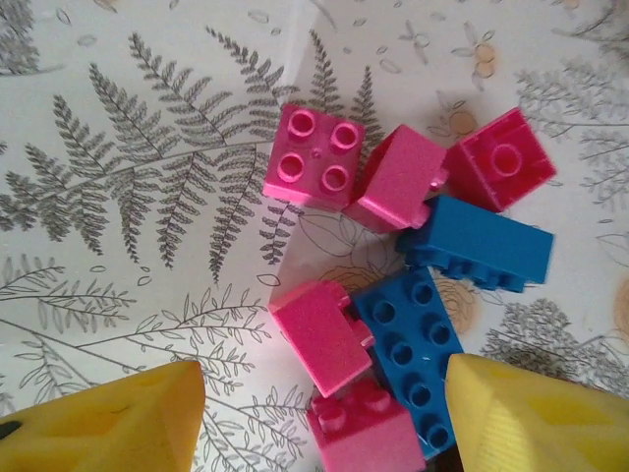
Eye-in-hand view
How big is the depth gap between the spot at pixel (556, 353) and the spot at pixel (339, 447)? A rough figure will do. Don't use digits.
Two inches.
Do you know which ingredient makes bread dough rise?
Yeast, usually.
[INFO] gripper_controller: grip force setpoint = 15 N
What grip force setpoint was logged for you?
15 N
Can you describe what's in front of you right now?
I see a handful of pink and blue toy building bricks lying in different orientations on a pale surface printed with ferns and other plants. My two yellow gripper fingers show at the bottom corners of the view.
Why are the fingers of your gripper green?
They aren't green; they're yellow.
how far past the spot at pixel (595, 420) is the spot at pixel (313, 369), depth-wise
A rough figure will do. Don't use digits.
Two inches.
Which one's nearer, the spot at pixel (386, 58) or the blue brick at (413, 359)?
The blue brick at (413, 359).
